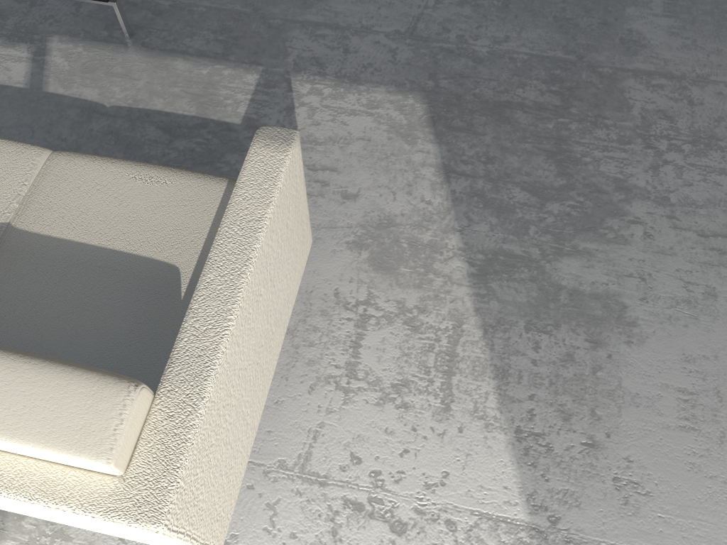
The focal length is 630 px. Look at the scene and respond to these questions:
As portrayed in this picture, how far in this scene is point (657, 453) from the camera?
1.56m

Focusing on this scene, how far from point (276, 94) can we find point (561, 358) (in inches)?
49.9

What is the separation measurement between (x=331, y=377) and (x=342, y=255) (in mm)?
374

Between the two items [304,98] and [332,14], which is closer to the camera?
[304,98]

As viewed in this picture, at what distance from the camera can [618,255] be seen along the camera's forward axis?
184cm

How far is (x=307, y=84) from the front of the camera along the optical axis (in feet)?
7.13

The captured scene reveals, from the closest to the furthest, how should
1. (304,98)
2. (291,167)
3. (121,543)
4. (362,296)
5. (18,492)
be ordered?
1. (18,492)
2. (291,167)
3. (121,543)
4. (362,296)
5. (304,98)

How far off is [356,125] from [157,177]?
2.59 ft

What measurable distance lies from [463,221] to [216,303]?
99 cm

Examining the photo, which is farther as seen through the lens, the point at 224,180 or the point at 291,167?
the point at 224,180

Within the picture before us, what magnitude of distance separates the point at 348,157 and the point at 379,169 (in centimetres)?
11

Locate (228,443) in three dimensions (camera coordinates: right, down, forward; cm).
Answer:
(-26, 33, 120)

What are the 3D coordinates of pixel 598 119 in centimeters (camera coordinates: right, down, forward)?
(79, -51, 210)

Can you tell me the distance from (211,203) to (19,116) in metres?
1.07

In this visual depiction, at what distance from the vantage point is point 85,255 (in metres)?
1.39

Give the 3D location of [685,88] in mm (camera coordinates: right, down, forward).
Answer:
(1111, -636, 2172)

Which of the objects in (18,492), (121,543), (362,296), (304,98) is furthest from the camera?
(304,98)

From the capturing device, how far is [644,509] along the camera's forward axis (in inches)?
59.1

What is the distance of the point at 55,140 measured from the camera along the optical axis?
2048 mm

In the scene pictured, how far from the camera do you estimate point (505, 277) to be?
181cm

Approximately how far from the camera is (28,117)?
2.09 metres

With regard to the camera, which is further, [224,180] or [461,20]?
[461,20]

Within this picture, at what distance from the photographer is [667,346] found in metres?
1.70
